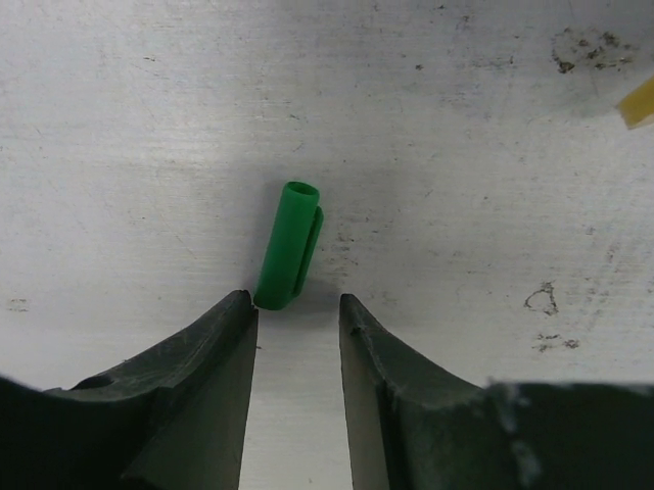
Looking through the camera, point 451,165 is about 13.3 cm away.
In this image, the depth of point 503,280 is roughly 15.2 cm.
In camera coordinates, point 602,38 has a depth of 11.7 cm.
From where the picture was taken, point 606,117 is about 12.7 cm away.
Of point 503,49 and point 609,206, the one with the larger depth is point 609,206.
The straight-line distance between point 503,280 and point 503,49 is 7.3 cm.
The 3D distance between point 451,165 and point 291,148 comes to 4.8 cm.
